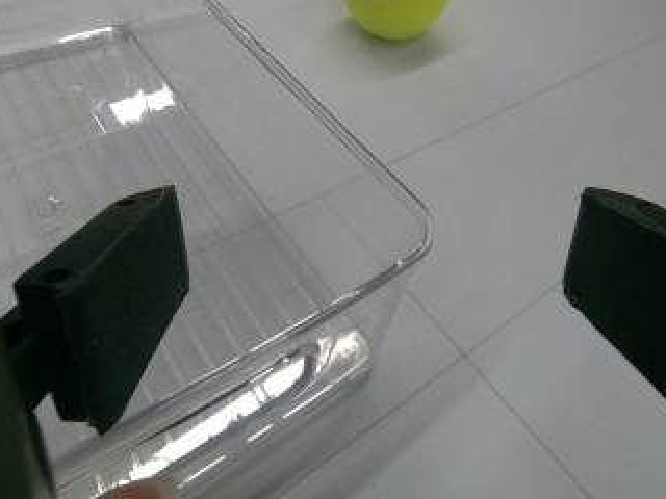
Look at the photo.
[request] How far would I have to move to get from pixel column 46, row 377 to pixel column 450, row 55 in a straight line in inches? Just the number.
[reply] 11.0
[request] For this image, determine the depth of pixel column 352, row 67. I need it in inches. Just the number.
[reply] 10.4
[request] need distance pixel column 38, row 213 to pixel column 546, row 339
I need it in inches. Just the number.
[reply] 8.1
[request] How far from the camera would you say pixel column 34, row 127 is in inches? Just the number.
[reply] 8.4
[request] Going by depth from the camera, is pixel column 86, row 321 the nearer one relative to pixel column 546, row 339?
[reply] Yes
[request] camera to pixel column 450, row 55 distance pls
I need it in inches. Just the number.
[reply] 11.0
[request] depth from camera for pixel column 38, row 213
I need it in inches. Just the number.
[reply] 7.3
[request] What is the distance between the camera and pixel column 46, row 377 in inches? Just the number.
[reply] 2.7
